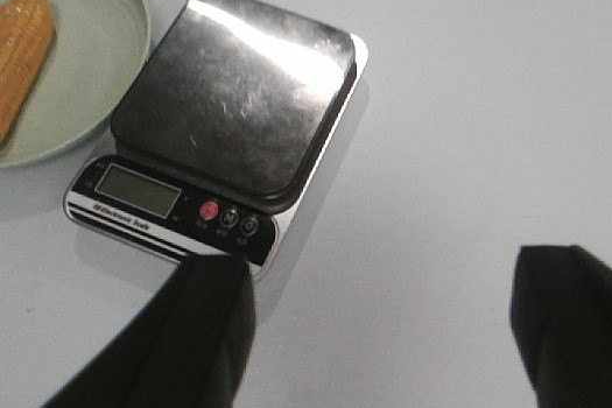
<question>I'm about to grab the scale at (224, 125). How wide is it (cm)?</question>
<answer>The scale at (224, 125) is roughly 14.3 centimeters across.</answer>
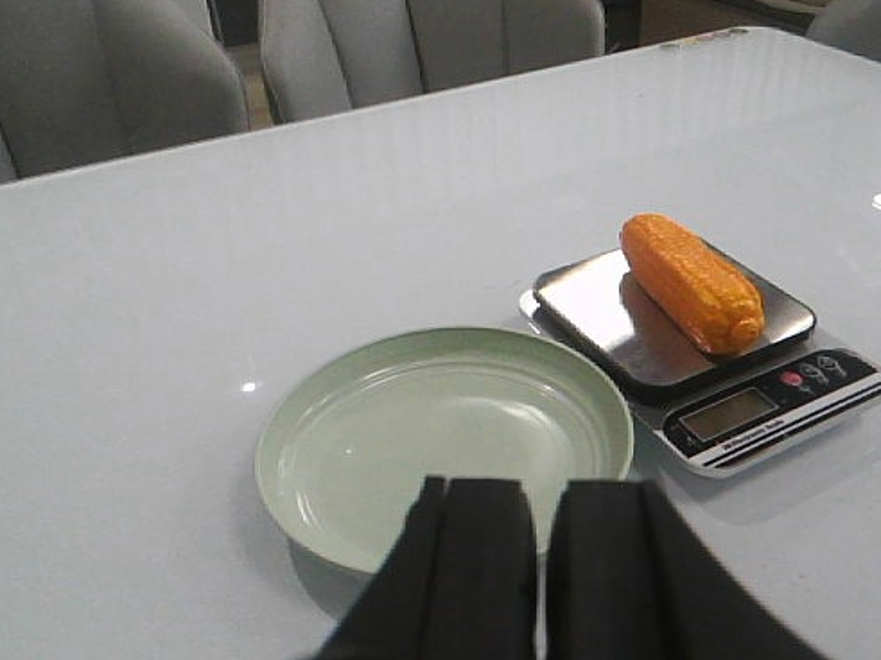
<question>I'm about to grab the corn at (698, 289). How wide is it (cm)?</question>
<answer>The corn at (698, 289) is roughly 4.7 centimeters across.</answer>
